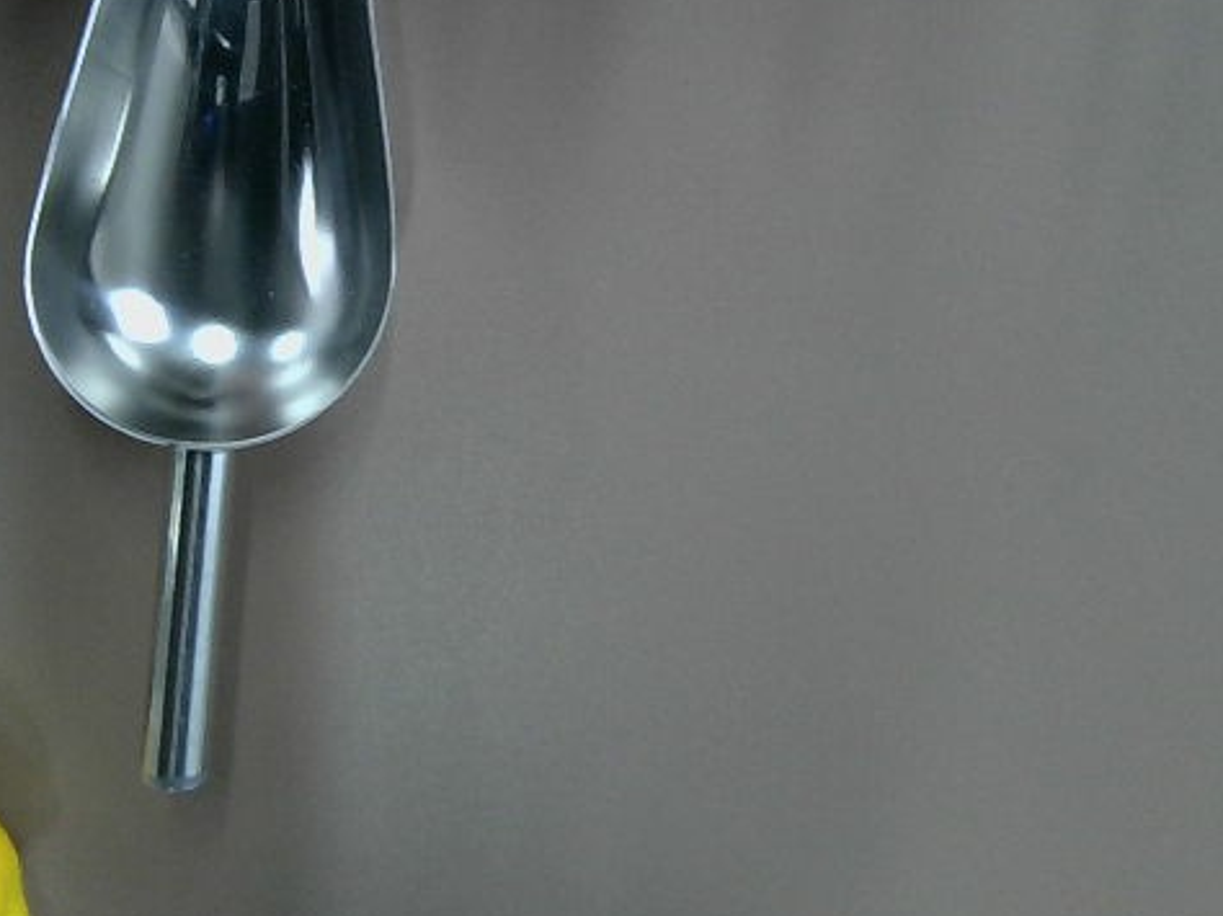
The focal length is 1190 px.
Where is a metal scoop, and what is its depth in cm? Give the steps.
Pixel: (210, 223)
Opposite edges: (28, 307), (346, 386)
Size in the image = √((346 − 28)² + (386 − 307)²) = 328 px
Physical size ≈ 8.6 cm
Distance from the camera = focal length × physical size / size in the image = 1190 × 8.6 / 328 = 31.2 cm
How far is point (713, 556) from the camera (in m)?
0.380
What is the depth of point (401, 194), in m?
0.357
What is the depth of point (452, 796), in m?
0.391
